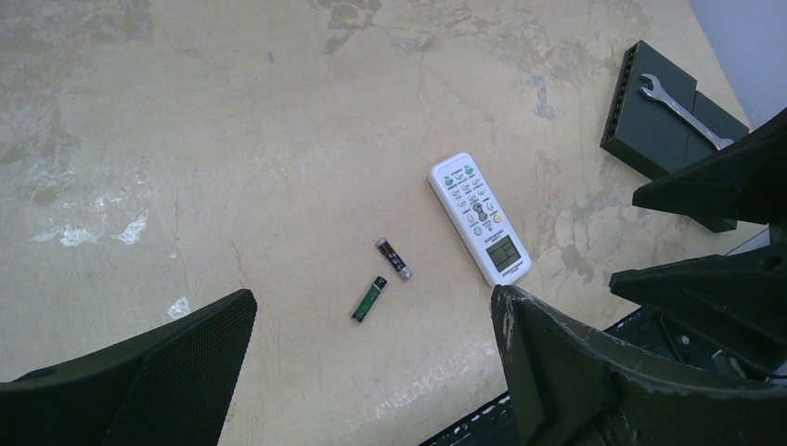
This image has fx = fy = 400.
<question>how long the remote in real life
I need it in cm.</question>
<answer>Probably 13.0 centimeters.</answer>
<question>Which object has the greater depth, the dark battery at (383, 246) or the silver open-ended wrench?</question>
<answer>The silver open-ended wrench is farther.</answer>
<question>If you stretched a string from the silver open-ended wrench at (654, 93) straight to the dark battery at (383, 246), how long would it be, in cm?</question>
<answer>My estimate is 39.0 centimeters.</answer>
